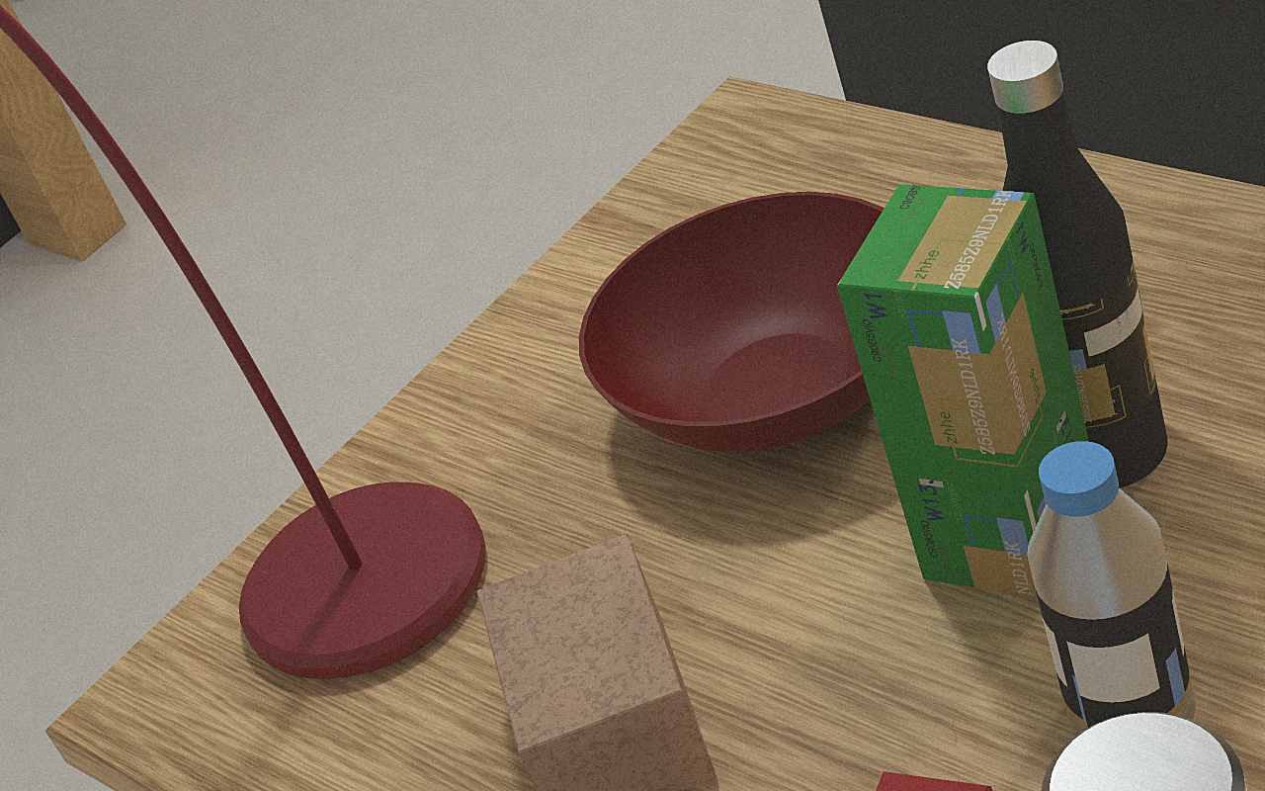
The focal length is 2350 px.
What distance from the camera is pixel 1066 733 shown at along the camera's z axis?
1030 millimetres

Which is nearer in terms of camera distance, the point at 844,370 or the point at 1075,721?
the point at 1075,721

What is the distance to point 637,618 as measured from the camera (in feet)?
3.52

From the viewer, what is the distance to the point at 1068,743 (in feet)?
2.91

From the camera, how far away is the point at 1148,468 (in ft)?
3.72

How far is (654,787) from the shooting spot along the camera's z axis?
3.485 feet

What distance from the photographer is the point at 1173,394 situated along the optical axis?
1172 millimetres

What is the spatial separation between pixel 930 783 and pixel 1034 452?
0.522 ft

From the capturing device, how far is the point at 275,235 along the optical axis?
2809mm

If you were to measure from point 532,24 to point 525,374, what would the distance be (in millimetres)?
1743

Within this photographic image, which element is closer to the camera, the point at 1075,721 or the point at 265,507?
the point at 1075,721

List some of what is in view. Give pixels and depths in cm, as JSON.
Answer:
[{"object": "bottle", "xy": [1082, 259], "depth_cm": 104.8}]

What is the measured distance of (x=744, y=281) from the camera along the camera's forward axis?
51.41 inches

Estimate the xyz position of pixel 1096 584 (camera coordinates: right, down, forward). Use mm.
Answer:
(186, 76, 946)

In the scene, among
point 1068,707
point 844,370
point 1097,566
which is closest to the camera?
point 1097,566

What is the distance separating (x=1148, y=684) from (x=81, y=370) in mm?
1931

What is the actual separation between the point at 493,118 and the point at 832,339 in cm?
164.8

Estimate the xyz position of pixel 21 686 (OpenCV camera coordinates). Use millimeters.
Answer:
(-602, 286, 2317)
